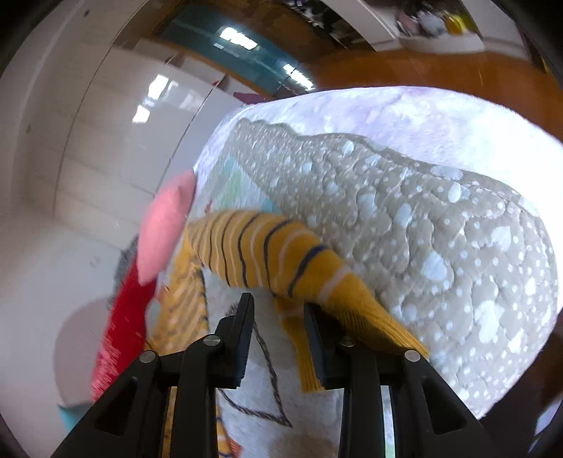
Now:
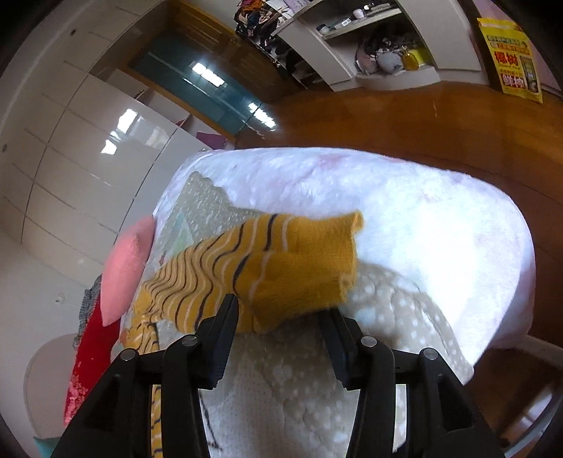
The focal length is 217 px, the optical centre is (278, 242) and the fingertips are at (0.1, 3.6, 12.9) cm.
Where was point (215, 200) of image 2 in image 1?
[277, 135]
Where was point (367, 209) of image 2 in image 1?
[476, 131]
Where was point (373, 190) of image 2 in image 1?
[476, 115]
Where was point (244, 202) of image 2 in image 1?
[318, 131]
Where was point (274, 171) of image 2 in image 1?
[352, 100]
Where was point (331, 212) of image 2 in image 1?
[437, 131]
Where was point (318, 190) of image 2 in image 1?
[415, 112]
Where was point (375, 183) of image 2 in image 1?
[476, 109]
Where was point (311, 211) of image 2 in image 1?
[413, 131]
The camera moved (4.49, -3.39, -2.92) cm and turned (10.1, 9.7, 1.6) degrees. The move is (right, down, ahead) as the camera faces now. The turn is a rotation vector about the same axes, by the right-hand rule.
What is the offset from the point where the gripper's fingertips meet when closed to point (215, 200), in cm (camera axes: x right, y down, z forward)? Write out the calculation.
In image 1: (277, 135)
Lens distortion: too large to triangulate
Depth ~ 35.2 cm
Right of the camera ~ -10.5 cm
Down from the camera ~ -7.2 cm
Offset = (right, down, depth) - fingertips = (-10.5, -7.2, 35.2) - (0.1, 3.6, 12.9) = (-10.6, -10.8, 22.3) cm
If I closed now, would that point be between the fingertips? no
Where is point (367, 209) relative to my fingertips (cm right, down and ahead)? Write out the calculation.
In image 1: (476, 131)
Lens distortion: too large to triangulate
Depth ~ 13.5 cm
Right of the camera ~ 6.0 cm
Down from the camera ~ -2.2 cm
Offset = (right, down, depth) - fingertips = (6.0, -2.2, 13.5) - (0.1, 3.6, 12.9) = (5.9, -5.8, 0.6) cm
If I closed now, would that point be between the fingertips? no
